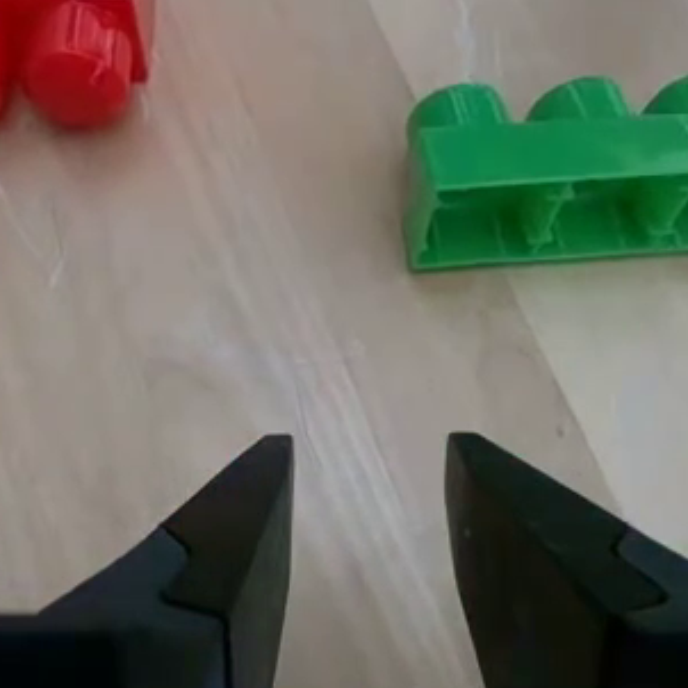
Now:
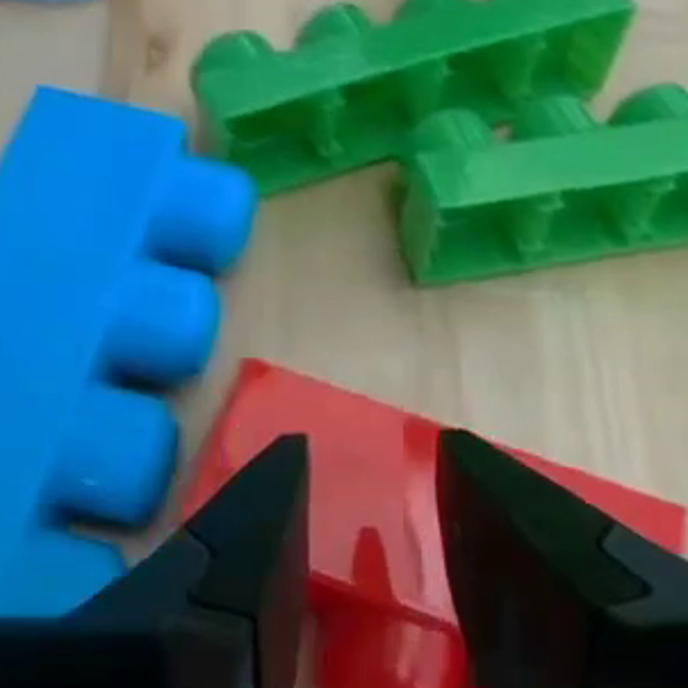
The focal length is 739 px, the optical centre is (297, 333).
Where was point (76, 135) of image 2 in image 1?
out of view
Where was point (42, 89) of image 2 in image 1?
out of view
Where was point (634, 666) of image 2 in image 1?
on the gripper
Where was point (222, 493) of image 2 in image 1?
on the gripper
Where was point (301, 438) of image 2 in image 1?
on the gripper
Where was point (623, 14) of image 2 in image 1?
out of view
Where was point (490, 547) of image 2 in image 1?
on the gripper
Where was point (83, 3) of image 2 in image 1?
out of view
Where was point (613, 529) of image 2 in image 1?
on the gripper
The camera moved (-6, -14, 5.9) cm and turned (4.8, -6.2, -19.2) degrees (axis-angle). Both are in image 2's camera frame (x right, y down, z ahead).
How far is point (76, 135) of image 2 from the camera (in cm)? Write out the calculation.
In image 1: out of view, so can't triangulate
Depth ≈ 17.2 cm
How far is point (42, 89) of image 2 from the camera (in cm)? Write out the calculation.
In image 1: out of view, so can't triangulate
Depth ≈ 17.7 cm
